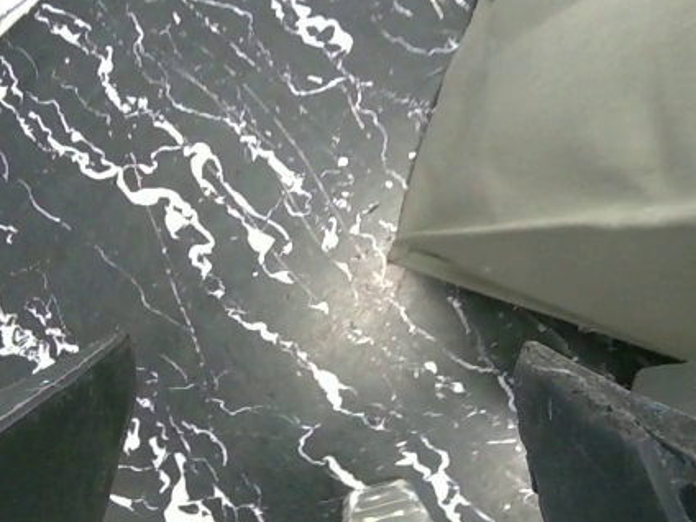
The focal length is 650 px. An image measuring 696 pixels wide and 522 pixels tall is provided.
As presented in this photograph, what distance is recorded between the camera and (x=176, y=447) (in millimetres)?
422

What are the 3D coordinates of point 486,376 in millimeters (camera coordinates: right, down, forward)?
(92, 77, 428)

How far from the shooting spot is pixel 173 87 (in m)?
0.464

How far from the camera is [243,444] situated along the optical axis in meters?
0.422

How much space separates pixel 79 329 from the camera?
0.435 metres

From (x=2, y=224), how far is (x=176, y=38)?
7.20 inches

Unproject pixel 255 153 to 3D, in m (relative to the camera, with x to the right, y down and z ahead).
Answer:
(-0.066, -0.076, 0.455)

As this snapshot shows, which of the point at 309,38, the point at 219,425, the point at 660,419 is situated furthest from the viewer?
the point at 309,38

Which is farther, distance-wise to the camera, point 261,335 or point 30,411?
point 261,335

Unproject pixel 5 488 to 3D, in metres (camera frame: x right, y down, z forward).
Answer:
(-0.050, 0.033, 0.091)

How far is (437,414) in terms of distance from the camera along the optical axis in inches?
16.70

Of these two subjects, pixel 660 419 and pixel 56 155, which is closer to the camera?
pixel 660 419

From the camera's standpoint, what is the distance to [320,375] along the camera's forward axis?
42.9cm

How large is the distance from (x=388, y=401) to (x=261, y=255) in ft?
0.428

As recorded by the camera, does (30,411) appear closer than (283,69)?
Yes

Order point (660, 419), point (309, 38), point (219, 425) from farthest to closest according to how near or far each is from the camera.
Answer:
point (309, 38)
point (219, 425)
point (660, 419)

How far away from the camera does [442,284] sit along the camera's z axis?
438 mm

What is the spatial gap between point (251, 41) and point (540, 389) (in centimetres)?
40.2

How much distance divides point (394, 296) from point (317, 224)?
7.3 cm

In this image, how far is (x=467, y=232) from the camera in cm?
34.3

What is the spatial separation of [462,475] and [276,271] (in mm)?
182

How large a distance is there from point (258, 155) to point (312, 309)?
0.116m

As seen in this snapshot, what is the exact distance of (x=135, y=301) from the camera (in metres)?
0.438
